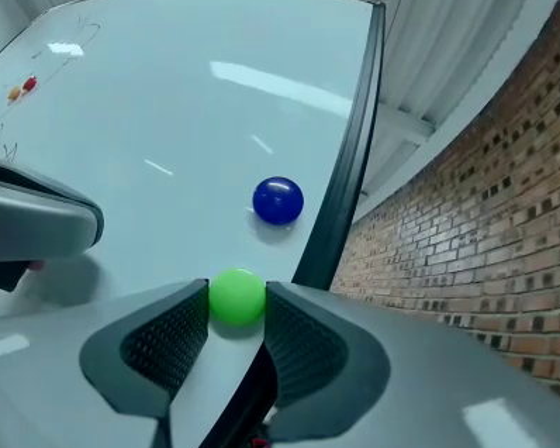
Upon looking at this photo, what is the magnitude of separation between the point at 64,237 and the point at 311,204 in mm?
133

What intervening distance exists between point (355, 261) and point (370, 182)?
3.008 feet

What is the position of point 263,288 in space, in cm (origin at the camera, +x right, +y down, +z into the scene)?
(-0.9, 3.7, 12.2)

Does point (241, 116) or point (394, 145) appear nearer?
point (241, 116)

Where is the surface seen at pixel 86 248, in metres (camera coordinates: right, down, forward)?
(-0.098, 0.018, 0.084)

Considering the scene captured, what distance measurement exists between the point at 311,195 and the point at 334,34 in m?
0.201

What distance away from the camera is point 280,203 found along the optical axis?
0.118 metres

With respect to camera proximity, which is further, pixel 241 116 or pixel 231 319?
pixel 241 116

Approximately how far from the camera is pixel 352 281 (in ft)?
6.642

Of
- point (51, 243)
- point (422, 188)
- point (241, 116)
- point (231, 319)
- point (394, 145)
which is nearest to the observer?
point (51, 243)

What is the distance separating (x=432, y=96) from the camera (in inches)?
50.17

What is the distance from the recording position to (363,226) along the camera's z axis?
228.7cm

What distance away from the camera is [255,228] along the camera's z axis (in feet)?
0.406

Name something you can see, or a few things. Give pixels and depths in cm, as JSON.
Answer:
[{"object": "blue magnet", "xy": [279, 200], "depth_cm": 11.8}, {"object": "green magnet", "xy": [239, 296], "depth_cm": 11.9}]

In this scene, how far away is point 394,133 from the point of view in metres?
1.566

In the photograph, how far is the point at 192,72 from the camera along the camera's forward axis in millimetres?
154

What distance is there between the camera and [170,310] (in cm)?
7.6

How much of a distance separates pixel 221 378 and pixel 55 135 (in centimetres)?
25.2
